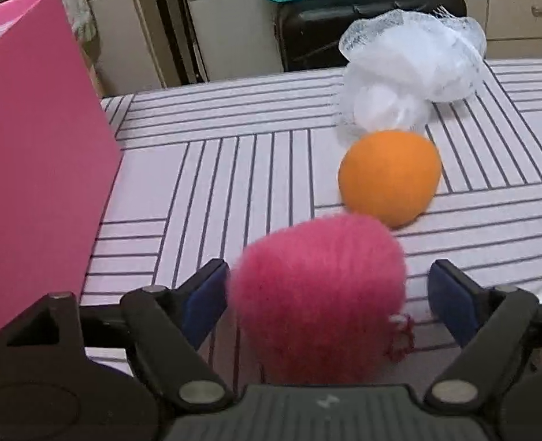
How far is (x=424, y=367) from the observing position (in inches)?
5.49

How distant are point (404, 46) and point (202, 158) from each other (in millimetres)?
123

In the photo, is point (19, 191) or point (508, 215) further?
point (508, 215)

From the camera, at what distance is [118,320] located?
9.3 cm

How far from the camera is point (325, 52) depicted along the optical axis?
71.8 cm

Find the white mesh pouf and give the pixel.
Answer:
(413, 69)

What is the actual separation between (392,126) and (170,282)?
0.400ft

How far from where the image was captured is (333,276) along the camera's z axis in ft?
0.42

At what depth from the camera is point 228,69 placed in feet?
3.25

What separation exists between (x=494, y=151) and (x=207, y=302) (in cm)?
16.5

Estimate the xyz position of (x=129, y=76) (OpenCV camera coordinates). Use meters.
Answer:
(-0.411, -0.394, 1.135)

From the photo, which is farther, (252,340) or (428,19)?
(428,19)

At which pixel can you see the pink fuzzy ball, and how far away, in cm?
[320, 301], 12.7 cm

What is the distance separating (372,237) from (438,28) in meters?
0.12

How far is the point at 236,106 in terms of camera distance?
26.7 centimetres

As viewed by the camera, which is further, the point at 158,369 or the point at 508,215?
the point at 508,215

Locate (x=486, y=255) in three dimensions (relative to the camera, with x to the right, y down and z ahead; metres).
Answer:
(0.089, 0.016, 0.164)

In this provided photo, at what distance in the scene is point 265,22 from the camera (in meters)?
0.90

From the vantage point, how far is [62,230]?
0.18m

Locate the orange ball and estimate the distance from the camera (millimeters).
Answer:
[390,177], 163 millimeters
